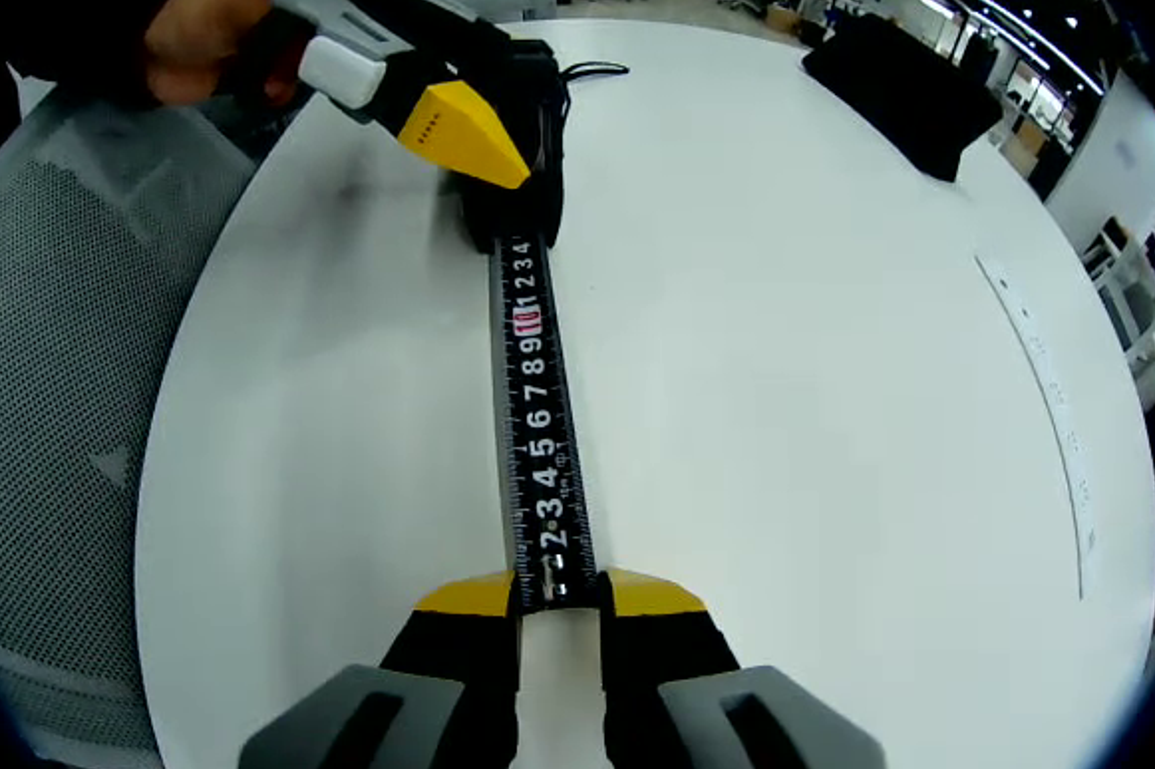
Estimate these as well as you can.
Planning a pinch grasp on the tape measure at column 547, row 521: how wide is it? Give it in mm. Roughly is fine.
Around 23mm, I'd say.
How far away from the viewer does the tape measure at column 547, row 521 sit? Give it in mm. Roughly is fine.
Roughly 121mm.
